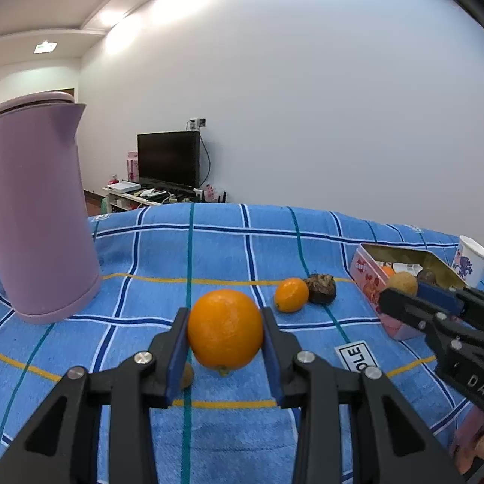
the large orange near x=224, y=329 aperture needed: 3.5 cm
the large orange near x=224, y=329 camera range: 9.2 cm
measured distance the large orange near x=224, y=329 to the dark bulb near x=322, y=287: 19.1 cm
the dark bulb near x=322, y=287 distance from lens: 24.7 cm
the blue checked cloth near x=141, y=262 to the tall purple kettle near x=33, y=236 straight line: 15.4 cm
